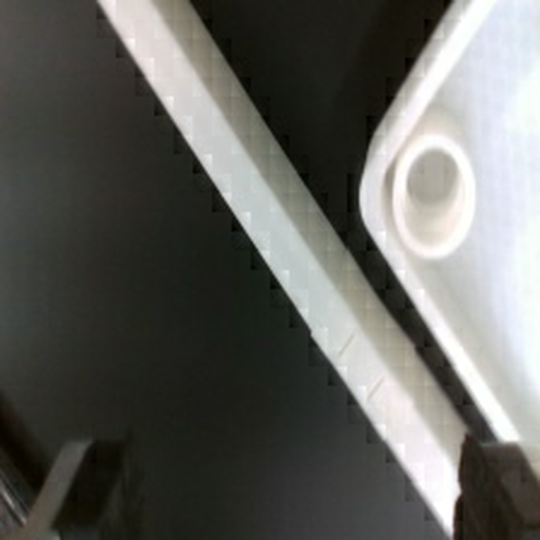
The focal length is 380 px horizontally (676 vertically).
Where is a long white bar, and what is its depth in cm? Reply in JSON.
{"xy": [167, 39], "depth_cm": 18.5}
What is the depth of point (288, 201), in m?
0.195
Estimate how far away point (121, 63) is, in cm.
23.0
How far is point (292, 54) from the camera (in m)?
0.196
